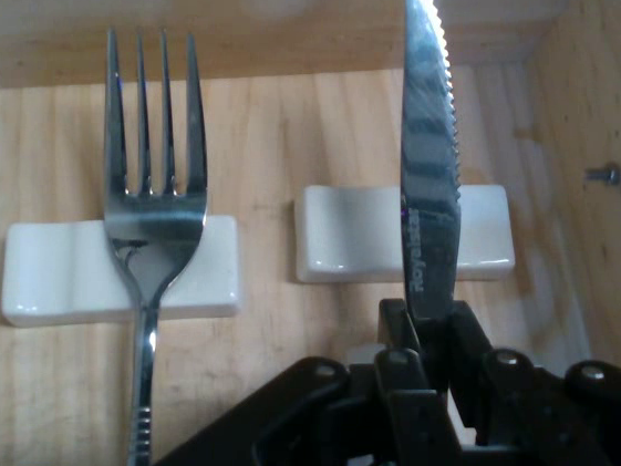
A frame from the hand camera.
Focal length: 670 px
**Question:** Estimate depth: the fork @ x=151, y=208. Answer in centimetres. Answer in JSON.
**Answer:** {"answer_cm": 21.8}

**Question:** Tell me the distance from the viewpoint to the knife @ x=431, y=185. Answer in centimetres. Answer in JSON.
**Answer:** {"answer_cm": 16.8}

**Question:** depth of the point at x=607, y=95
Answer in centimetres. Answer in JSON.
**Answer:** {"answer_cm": 21.8}

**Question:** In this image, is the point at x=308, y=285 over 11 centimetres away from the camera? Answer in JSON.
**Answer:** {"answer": true}

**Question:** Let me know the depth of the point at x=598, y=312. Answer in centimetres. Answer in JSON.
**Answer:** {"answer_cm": 23.2}

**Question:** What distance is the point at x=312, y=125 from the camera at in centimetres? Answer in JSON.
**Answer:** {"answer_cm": 25.8}

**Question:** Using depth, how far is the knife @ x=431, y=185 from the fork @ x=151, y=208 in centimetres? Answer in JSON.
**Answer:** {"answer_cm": 9.6}

